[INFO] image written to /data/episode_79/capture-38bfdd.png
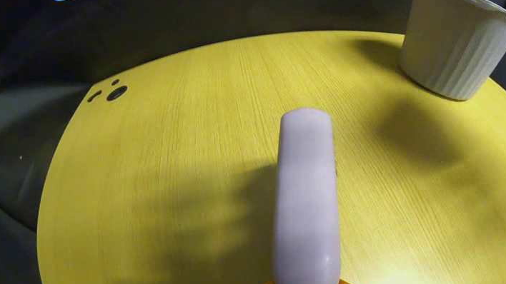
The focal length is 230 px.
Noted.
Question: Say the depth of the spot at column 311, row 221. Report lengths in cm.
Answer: About 10.1 centimetres.

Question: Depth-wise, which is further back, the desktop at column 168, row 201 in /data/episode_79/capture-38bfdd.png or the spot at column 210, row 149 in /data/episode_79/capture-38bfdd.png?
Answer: The spot at column 210, row 149 in /data/episode_79/capture-38bfdd.png.

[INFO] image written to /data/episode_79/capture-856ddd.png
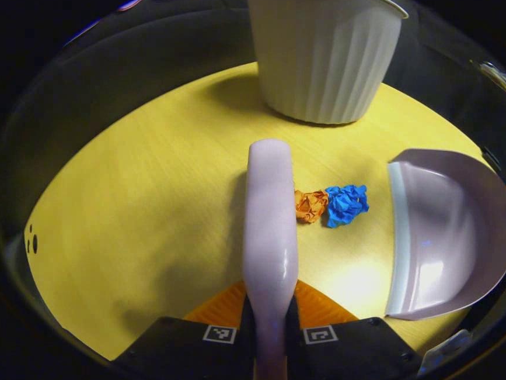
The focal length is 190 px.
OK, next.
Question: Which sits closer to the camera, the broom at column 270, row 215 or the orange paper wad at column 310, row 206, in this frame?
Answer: The broom.

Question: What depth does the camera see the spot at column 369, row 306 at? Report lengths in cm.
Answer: About 11.7 centimetres.

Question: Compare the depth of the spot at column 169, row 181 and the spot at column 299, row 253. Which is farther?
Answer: The spot at column 169, row 181.

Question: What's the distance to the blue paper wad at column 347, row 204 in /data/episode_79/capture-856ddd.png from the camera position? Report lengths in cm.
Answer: About 15.9 centimetres.

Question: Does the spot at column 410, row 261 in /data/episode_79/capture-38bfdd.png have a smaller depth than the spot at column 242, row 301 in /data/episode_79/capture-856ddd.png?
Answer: No.

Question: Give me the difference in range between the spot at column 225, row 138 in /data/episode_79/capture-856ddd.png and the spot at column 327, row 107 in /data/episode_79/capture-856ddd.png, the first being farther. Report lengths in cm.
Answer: About 3.7 centimetres.

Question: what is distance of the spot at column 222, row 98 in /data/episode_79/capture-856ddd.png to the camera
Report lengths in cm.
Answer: About 30.0 centimetres.

